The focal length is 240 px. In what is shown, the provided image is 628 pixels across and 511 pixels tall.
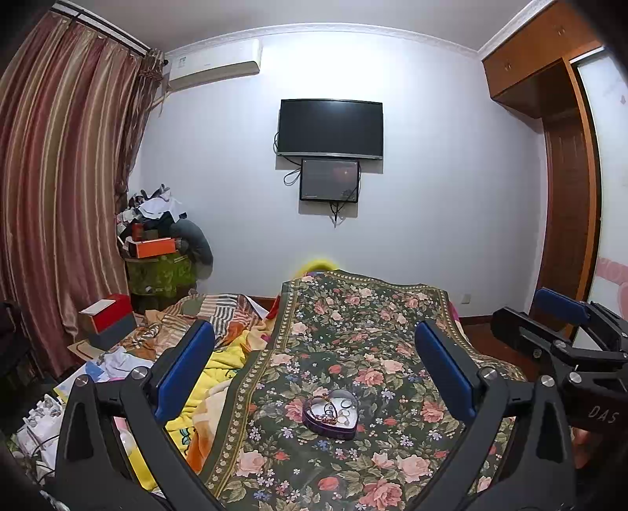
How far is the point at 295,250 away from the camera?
1753mm

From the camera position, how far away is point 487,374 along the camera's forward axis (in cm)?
6.4

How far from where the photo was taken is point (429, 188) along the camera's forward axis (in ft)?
5.239

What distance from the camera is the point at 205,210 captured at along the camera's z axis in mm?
1724

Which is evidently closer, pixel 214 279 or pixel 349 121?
pixel 349 121

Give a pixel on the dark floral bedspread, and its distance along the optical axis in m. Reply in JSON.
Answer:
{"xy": [353, 322], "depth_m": 0.831}

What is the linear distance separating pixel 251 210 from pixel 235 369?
1.330 m

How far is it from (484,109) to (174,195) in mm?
2734

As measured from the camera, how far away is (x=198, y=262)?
179.5 cm

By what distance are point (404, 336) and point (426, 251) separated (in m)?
1.099

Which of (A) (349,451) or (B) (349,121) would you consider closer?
(A) (349,451)

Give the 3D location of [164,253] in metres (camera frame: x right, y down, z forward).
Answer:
(-0.993, 0.002, 1.367)

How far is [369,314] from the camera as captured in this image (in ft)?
2.847

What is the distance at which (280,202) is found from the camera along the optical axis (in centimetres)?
169.0

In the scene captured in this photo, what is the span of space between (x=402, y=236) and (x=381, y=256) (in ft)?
0.690

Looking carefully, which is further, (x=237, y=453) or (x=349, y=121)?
(x=349, y=121)

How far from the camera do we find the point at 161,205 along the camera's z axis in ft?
4.680

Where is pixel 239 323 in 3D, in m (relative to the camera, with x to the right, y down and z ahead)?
(-0.356, 0.330, 1.066)
